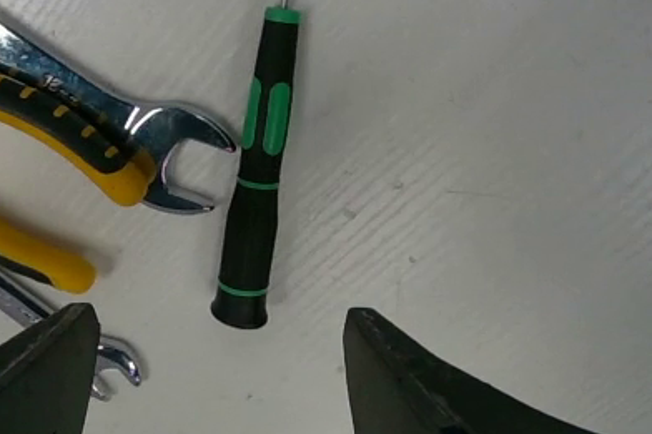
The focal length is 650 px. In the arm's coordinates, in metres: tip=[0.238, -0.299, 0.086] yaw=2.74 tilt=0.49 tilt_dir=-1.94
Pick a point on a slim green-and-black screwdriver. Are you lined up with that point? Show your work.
Slim green-and-black screwdriver: pixel (238, 306)
Spot straight below the gripper: (227, 235)
Gap right in the image ≈ 0.003 m
Gap up in the image ≈ -0.023 m
Image right, in the arm's axes = (cos(yaw), sin(yaw)) = (cos(2.74), sin(2.74)) = (-0.920, 0.391)
Image up, in the arm's axes = (-sin(yaw), cos(yaw)) = (-0.391, -0.920)
Move = gap right × image right + gap up × image up = 0.003 × (-0.920, 0.391) + (-0.023) × (-0.391, -0.920) = (0.006, 0.022) m
New position = tip + move = (0.238, -0.299) + (0.006, 0.022) = (0.244, -0.277) m
Distance to move = √(0.006² + 0.022²) = 0.023 m
Lined up (within 0.02 m)? 0.023 ≥ 0.02, so no
